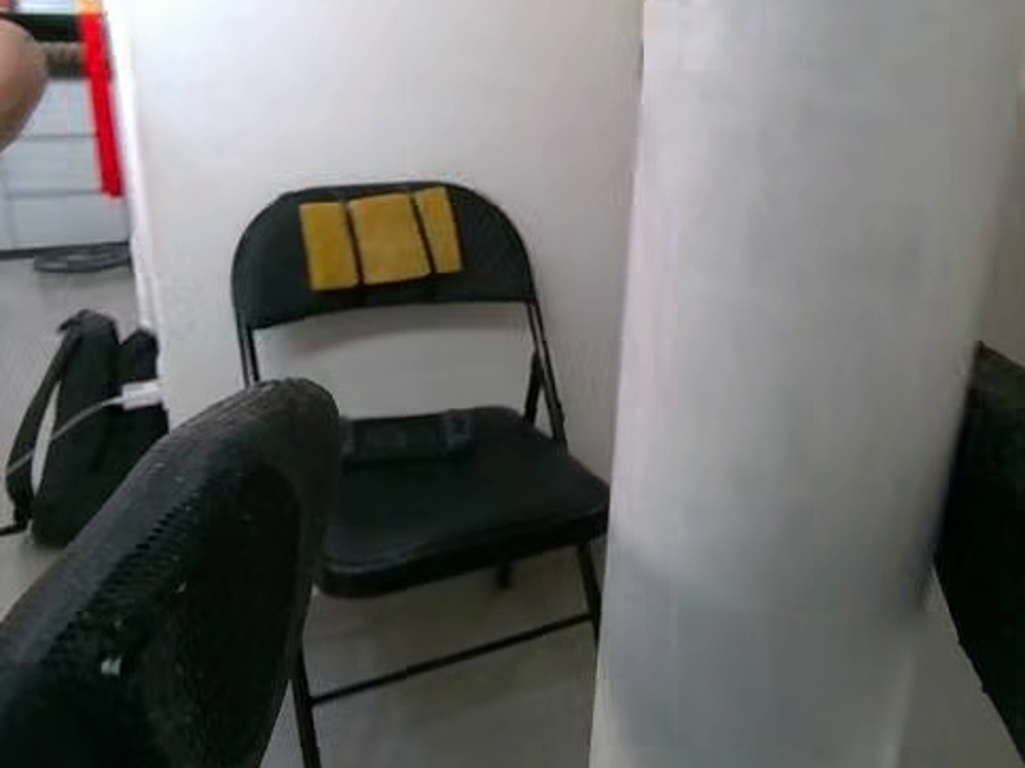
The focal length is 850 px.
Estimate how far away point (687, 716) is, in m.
0.083
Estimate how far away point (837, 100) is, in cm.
6.6
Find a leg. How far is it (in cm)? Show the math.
Pixel: (818, 307)
Edge pixels: (624, 287), (976, 320)
Apparent size = sqrt((976 - 624)^2 + (320 - 287)^2) = 354 px
Actual size: about 3.1 cm
Distance from the camera = focal length * actual size / apparent size = 850 * 3.1 / 354 = 7.4 cm
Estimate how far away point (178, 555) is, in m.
0.065
